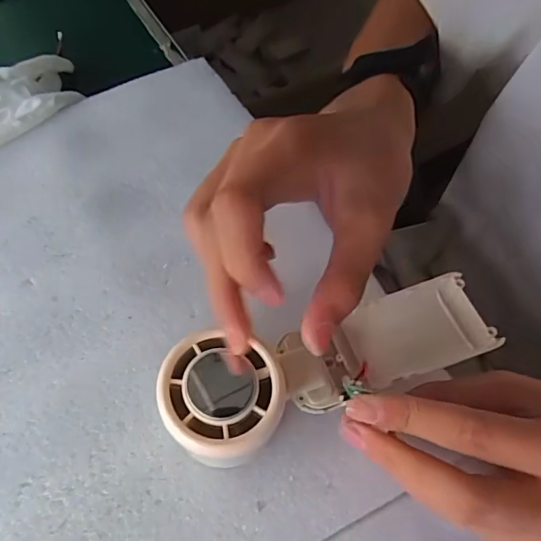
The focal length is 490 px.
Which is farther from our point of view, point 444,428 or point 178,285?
point 178,285

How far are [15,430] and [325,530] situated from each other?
0.163 metres

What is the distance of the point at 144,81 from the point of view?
37.2cm

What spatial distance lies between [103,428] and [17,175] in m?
0.186

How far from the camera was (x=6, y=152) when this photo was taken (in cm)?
32.8

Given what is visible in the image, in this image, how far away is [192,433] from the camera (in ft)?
0.661

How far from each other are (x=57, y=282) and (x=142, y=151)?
0.362 ft

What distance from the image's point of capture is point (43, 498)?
23.1 centimetres

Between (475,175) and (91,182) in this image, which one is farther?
(475,175)

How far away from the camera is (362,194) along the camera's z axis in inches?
8.68

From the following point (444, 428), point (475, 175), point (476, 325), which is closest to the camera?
point (444, 428)

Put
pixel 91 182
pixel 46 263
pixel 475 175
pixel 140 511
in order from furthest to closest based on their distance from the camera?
1. pixel 475 175
2. pixel 91 182
3. pixel 46 263
4. pixel 140 511

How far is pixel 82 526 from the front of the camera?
0.747 feet

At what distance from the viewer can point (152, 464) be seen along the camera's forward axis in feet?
0.800

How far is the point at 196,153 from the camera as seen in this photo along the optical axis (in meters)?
0.338

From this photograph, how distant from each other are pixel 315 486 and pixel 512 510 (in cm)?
8.6

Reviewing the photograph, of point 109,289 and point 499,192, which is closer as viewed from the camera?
point 109,289

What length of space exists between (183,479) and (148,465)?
0.019m

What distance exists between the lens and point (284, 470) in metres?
0.247

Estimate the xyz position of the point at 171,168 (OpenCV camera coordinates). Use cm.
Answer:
(-6.9, -7.0, 33.1)

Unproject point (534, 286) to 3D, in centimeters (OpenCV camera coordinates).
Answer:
(17.7, 1.1, 36.0)

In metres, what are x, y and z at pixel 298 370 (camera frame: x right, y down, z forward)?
(0.012, 0.048, 0.237)

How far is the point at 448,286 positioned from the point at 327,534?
0.449ft
